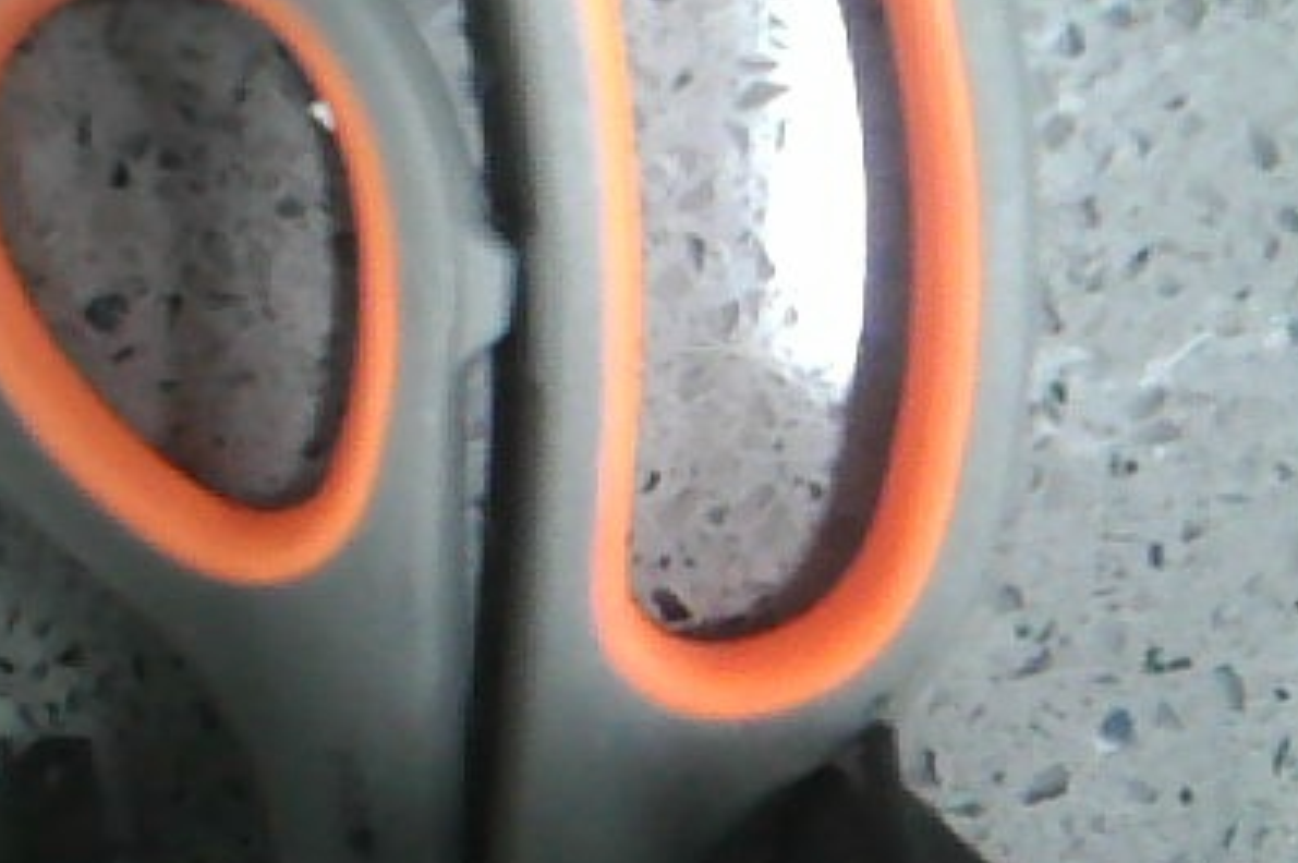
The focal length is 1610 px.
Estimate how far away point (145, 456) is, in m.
0.113
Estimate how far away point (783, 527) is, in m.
0.120
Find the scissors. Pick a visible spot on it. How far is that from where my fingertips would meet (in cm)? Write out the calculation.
Where the fingertips would meet: pixel (454, 861), depth ~ 11.6 cm
Scissors: pixel (505, 763), depth ~ 11.5 cm
Forward = object depth - fingertip depth = 11.5 - 11.6 = -0.1 cm
Right of the fingertips ~ 0.4 cm
Down from the fingertips ~ -0.7 cm
Distance = sqrt(forward**2 + right**2 + down**2) = sqrt((-0.1)**2 + 0.4**2 + (-0.7)**2) = 0.8 cm
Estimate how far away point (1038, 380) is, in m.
0.118
